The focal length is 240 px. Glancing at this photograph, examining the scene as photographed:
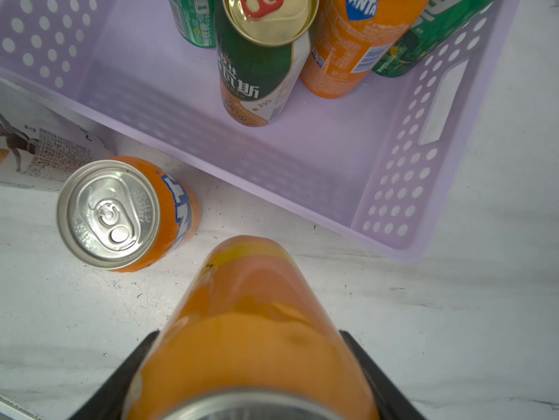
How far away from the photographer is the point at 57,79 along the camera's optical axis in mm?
187

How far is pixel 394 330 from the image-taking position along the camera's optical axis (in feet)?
0.878

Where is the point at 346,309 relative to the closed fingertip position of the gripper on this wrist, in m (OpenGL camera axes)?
(0.080, -0.047, -0.164)

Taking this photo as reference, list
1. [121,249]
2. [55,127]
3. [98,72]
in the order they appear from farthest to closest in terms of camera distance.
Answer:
[98,72] → [55,127] → [121,249]

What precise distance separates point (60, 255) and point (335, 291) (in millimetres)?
282

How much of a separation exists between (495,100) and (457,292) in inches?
7.97

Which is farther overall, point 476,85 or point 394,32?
point 476,85

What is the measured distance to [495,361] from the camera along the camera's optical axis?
11.31 inches

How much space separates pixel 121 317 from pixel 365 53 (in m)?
0.304

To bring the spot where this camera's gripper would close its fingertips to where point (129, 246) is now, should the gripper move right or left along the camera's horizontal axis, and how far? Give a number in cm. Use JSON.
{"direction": "left", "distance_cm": 6.9}

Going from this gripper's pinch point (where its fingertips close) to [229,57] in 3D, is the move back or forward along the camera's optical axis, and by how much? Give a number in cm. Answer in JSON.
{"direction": "forward", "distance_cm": 5.1}

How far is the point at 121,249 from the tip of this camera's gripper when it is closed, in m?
0.083

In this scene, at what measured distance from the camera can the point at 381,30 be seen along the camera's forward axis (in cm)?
16.2

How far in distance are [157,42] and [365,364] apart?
29.6 centimetres

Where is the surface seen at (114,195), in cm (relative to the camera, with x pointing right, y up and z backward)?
(-9.0, 0.7, -11.7)

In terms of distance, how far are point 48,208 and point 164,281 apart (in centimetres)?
13.4

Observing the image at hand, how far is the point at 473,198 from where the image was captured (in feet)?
0.940

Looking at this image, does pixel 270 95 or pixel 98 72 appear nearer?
pixel 270 95

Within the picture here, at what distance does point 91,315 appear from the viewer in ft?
0.692

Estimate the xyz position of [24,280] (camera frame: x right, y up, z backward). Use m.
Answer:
(-0.253, -0.065, -0.200)

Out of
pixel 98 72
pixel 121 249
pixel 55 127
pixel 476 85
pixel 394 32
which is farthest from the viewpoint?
pixel 98 72

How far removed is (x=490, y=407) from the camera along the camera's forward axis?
0.285 metres

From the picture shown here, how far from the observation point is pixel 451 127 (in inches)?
7.61

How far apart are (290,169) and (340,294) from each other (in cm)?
13.3

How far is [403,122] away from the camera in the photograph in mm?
253

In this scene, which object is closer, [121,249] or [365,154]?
[121,249]

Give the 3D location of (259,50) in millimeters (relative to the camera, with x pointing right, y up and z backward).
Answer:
(-12, 86, -136)
